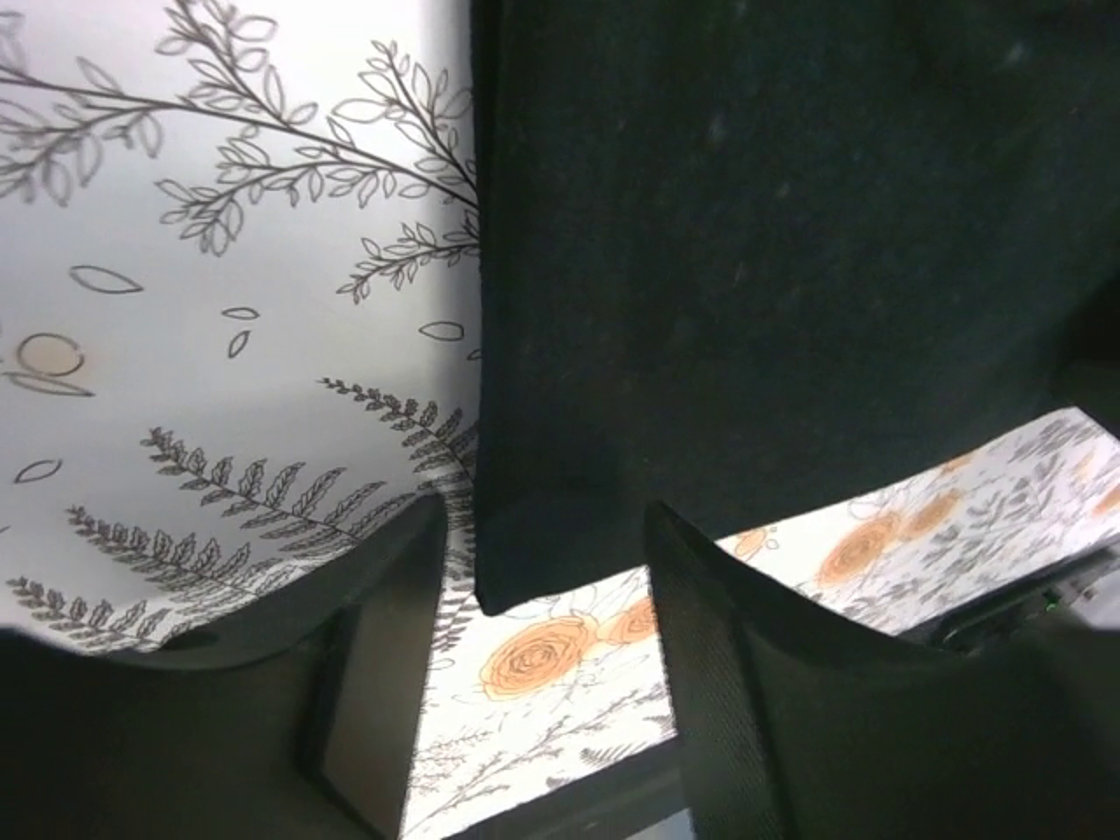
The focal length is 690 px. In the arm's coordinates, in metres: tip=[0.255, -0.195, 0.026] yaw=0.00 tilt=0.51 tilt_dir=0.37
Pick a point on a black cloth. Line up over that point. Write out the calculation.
Black cloth: pixel (802, 240)
Going straight down, the gripper lands at: (535, 503)
Offset right in the image ≈ 0.057 m
Offset up in the image ≈ 0.051 m
Image right, in the arm's axes = (cos(yaw), sin(yaw)) = (cos(0.00), sin(0.00)) = (1.000, 0.000)
Image up, in the arm's axes = (-sin(yaw), cos(yaw)) = (0.000, 1.000)
Move = offset right × image right + offset up × image up = 0.057 × (1.000, 0.000) + 0.051 × (0.000, 1.000) = (0.057, 0.051) m
Target = tip + move = (0.255, -0.195) + (0.057, 0.051) = (0.312, -0.144) m
Distance to move = √(0.057² + 0.051²) = 0.076 m
Lined up to begin with (within 0.02 m)? 0.076 ≥ 0.02, so no
